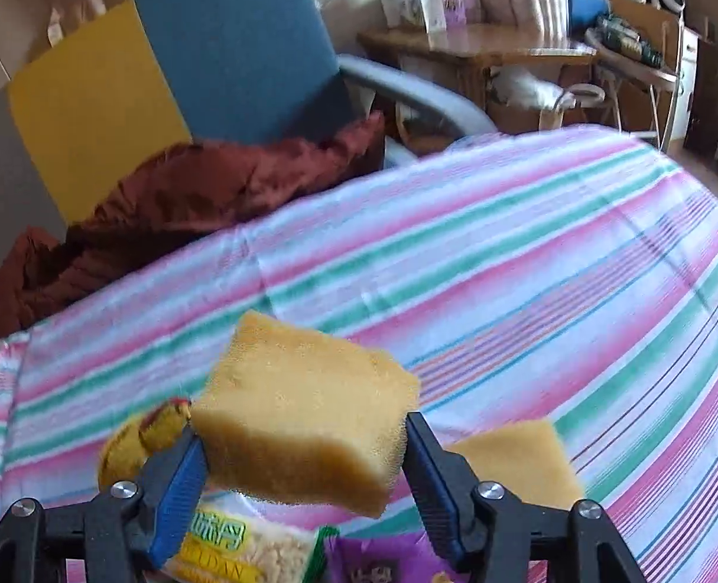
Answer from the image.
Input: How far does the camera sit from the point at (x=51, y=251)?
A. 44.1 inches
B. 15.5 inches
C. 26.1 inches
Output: B.
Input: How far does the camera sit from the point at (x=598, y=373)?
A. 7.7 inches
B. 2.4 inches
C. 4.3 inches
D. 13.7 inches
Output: A.
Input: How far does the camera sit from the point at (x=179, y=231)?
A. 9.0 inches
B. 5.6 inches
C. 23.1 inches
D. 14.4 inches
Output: D.
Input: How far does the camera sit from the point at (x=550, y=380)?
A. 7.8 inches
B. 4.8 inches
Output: A.
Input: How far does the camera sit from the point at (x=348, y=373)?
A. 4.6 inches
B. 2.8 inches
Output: A.
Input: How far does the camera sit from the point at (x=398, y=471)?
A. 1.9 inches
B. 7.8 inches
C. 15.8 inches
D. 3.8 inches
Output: D.
